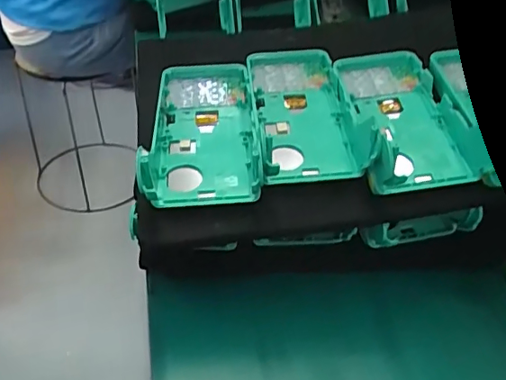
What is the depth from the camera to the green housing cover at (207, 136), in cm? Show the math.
Edges: (199, 65), (199, 206)
Physical size across the view ≈ 10.8 cm
Apparent size = 206 - 65 = 141 px
Focal length ≈ 520 px
Depth = focal length * physical size / apparent size = 520 * 10.8 / 141 = 39.8 cm
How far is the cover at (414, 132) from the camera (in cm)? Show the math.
Edges: (366, 55), (426, 189)
Physical size across the view ≈ 11.1 cm
Apparent size = sqrt((426 - 366)^2 + (189 - 55)^2) = 147 px
Depth = focal length * physical size / apparent size = 520 * 11.1 / 147 = 39.3 cm
